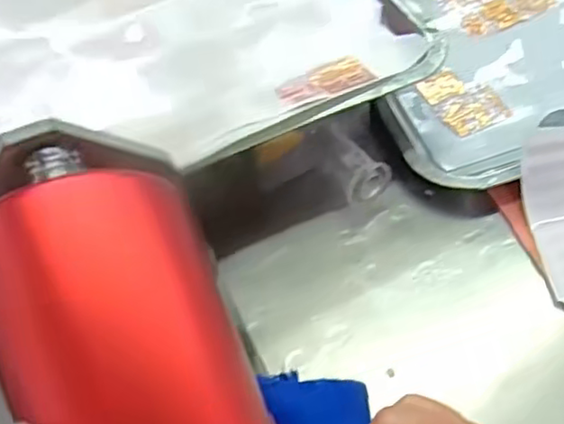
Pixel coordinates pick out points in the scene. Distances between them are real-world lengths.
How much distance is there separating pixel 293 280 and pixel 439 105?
17.3 cm

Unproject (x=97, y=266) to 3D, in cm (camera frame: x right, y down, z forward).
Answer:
(-6.7, 2.1, 25.9)

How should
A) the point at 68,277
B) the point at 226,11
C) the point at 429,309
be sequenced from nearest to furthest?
the point at 68,277 < the point at 429,309 < the point at 226,11

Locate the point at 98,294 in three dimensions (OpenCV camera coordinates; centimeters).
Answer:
(-6.6, 3.1, 25.5)

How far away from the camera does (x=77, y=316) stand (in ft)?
0.820

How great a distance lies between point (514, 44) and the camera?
0.487 meters

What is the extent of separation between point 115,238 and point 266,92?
6.84 inches

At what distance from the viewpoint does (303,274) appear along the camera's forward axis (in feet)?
1.261

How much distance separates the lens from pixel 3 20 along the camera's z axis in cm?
45.8

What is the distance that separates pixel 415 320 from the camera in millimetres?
363

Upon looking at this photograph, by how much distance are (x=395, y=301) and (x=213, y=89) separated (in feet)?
0.551

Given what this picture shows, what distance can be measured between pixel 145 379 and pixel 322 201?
205 mm

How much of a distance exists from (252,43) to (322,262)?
0.488 feet

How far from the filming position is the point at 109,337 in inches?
9.81

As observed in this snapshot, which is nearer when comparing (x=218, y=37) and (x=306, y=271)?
(x=306, y=271)

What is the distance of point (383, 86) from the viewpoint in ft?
1.259

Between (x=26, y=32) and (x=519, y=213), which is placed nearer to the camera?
(x=519, y=213)

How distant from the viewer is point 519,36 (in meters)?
0.489

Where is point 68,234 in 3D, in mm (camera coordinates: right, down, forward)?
(-77, 9, 262)

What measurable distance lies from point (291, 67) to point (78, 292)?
0.220 meters

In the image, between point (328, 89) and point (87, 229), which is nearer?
point (87, 229)

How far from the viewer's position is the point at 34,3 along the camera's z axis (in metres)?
0.466

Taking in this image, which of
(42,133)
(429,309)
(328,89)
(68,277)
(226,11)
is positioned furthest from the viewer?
(226,11)
